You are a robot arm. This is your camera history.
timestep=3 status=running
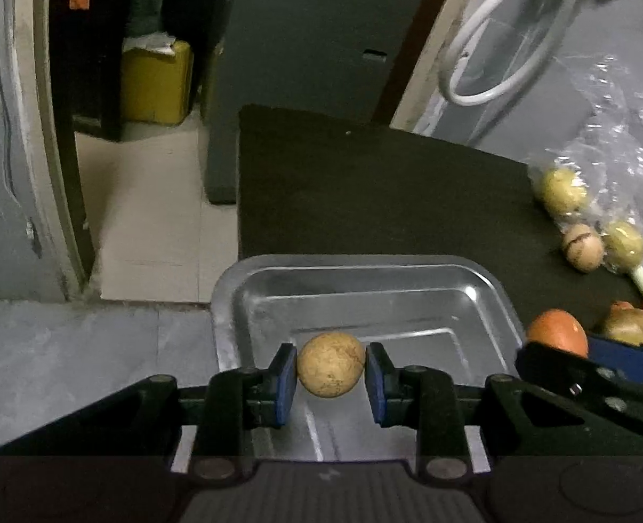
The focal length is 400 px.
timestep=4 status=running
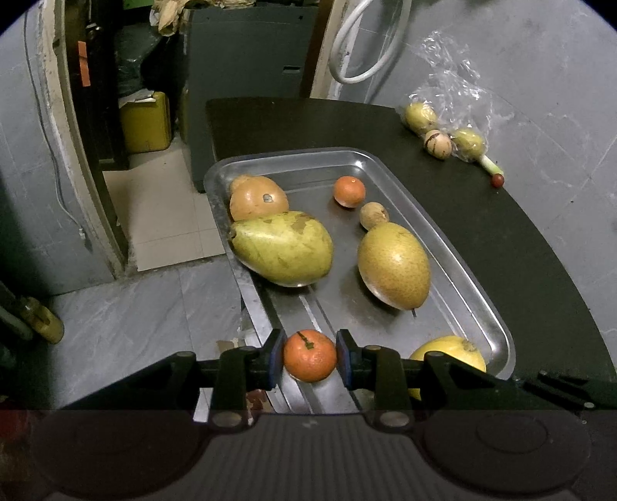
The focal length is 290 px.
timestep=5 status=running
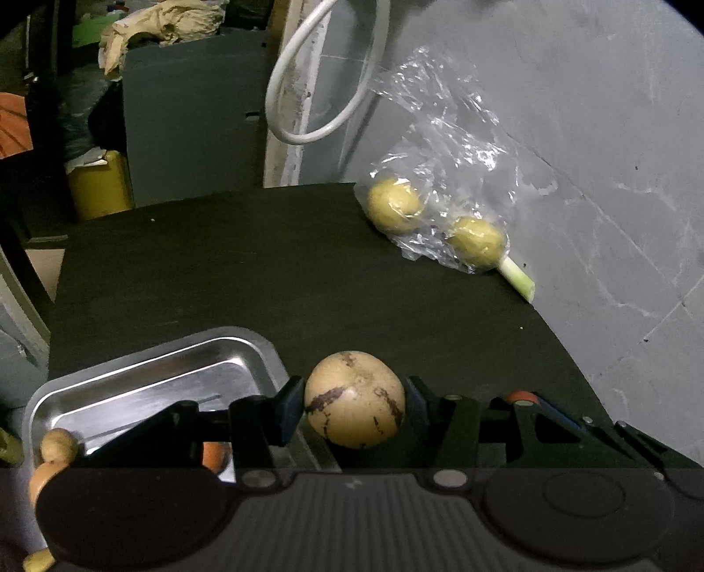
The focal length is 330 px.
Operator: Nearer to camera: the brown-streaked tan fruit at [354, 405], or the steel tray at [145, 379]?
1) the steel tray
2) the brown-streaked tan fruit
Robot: 2
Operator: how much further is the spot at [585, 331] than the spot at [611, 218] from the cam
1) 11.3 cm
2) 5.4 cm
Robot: 2
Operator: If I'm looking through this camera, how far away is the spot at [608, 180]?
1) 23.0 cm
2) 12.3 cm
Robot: 1
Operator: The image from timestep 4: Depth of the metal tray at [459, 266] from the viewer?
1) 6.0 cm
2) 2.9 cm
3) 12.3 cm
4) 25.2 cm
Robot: 4
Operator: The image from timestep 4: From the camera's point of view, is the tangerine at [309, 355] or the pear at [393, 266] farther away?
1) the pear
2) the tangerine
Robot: 1
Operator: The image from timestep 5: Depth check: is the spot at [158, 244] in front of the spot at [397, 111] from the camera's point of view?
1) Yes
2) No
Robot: 1
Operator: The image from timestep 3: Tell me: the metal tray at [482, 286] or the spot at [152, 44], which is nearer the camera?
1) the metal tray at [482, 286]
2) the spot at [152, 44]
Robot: 1
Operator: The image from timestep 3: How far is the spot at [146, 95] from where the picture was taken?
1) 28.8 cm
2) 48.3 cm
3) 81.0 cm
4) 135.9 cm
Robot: 4
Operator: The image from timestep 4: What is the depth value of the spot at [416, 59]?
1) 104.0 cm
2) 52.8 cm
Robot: 2
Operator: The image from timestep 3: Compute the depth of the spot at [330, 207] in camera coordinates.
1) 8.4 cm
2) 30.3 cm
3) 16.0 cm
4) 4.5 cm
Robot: 2
